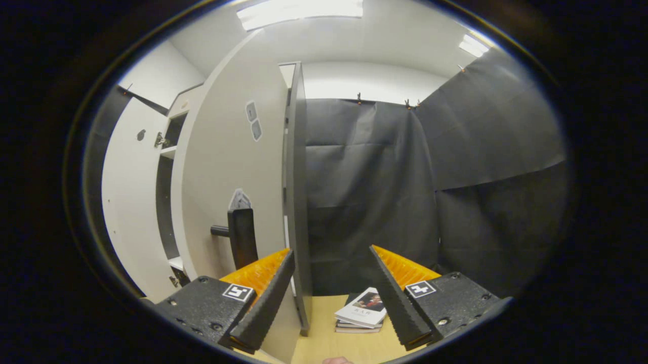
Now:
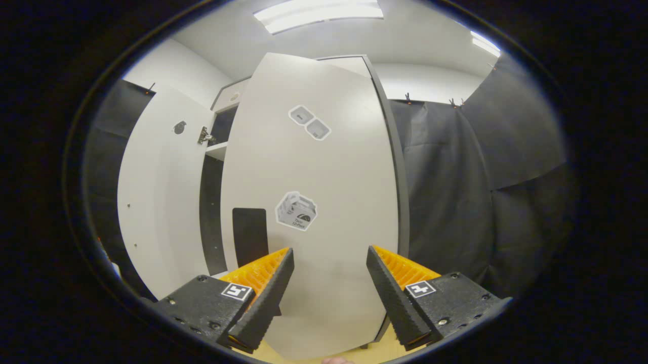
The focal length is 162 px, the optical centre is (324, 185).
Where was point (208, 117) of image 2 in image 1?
[164, 123]
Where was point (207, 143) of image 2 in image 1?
[162, 146]
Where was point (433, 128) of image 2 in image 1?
[378, 128]
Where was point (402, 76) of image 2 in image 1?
[361, 75]
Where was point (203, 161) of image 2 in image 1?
[158, 162]
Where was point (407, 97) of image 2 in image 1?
[358, 97]
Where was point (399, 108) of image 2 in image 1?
[347, 107]
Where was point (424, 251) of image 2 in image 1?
[363, 245]
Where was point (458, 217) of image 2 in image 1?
[399, 215]
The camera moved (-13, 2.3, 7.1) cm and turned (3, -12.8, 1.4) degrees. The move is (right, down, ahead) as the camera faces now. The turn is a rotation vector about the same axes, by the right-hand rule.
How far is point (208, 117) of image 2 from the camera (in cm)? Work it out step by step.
Match in image 1: (164, 123)
Lens distortion: too large to triangulate
Depth ~ 36.1 cm
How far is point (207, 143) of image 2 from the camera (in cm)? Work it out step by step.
Match in image 1: (162, 146)
Lens distortion: too large to triangulate
Depth ~ 37.8 cm
